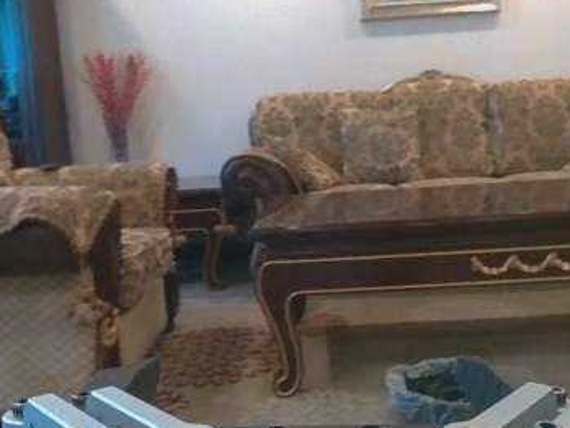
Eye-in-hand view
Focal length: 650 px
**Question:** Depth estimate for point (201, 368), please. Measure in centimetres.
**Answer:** 217.3 centimetres

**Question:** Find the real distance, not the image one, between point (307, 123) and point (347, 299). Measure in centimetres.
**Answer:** 116.7 centimetres

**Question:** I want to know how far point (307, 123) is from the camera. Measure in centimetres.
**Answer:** 356.2 centimetres

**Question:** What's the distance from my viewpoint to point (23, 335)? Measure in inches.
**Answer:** 66.2 inches

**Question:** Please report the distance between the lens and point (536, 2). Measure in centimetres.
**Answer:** 374.1 centimetres

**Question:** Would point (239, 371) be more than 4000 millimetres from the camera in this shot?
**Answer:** no

